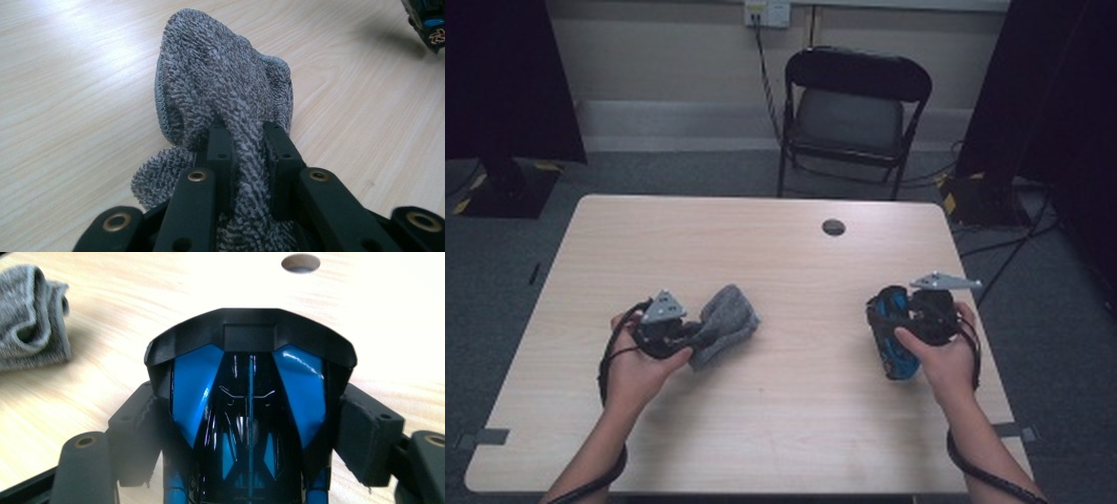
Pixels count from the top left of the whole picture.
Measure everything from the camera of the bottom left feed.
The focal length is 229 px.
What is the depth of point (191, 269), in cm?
32.4
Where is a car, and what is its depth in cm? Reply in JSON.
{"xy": [250, 409], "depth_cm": 7.7}
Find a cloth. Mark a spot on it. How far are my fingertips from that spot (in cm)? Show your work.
Where the fingertips would meet: at (240, 390), depth ~ 11.2 cm
Cloth: at (31, 315), depth ~ 21.0 cm
Ahead = object depth - fingertip depth = 21.0 - 11.2 = 9.8 cm
Right of the fingertips ~ -18.5 cm
Down from the fingertips ~ -6.4 cm
Straight-line distance = sqrt(ahead**2 + right**2 + down**2) = sqrt(9.8**2 + (-18.5)**2 + (-6.4)**2) = 21.9 cm
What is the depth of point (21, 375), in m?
0.24
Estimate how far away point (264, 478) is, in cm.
7.9
